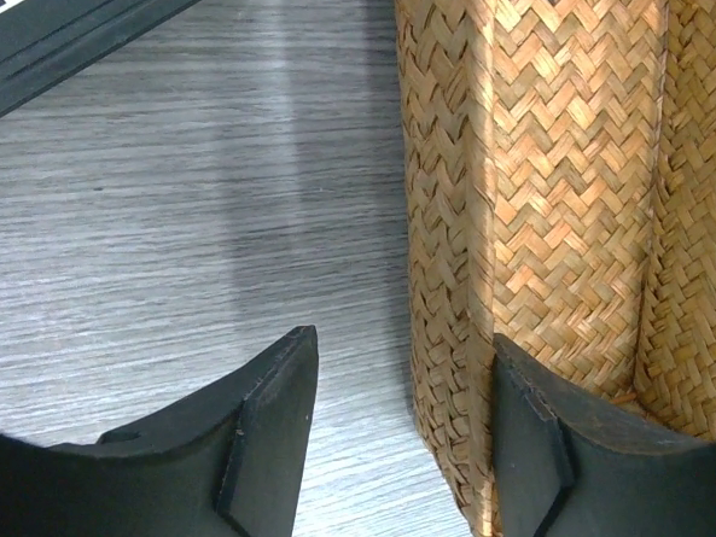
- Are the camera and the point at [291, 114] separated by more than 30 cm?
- No
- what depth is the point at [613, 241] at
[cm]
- 18.6 cm
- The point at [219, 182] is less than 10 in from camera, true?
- Yes
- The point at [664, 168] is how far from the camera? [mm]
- 178 mm
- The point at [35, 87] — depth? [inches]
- 4.8 in
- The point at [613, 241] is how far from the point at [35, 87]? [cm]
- 18.1 cm
